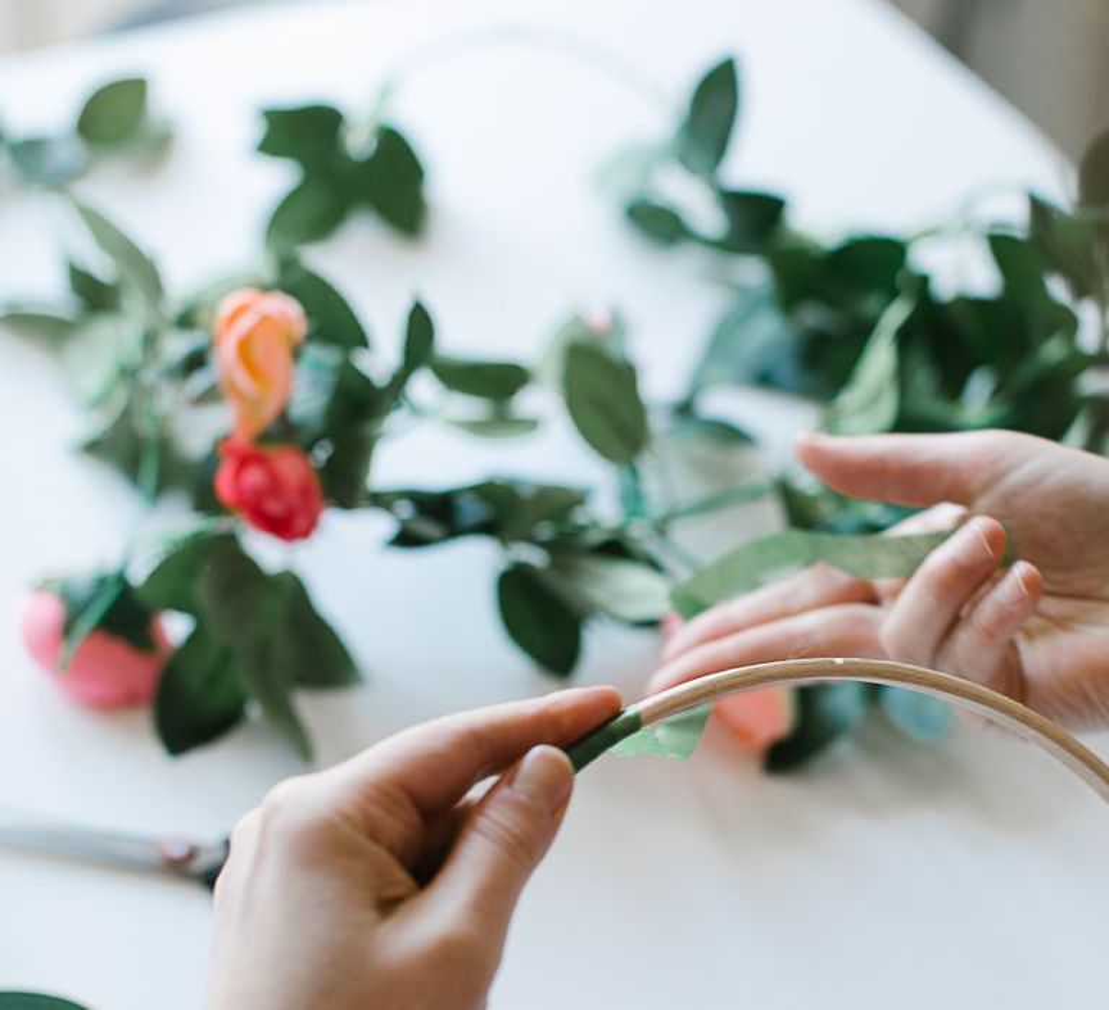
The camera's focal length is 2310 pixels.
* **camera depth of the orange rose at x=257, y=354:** 0.748 m
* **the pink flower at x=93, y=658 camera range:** 0.772 m
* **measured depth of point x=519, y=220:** 0.987 m
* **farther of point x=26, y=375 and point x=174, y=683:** point x=26, y=375
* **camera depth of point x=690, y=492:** 0.856 m
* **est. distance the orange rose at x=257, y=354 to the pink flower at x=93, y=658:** 0.118 m
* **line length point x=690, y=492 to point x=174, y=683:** 0.210 m
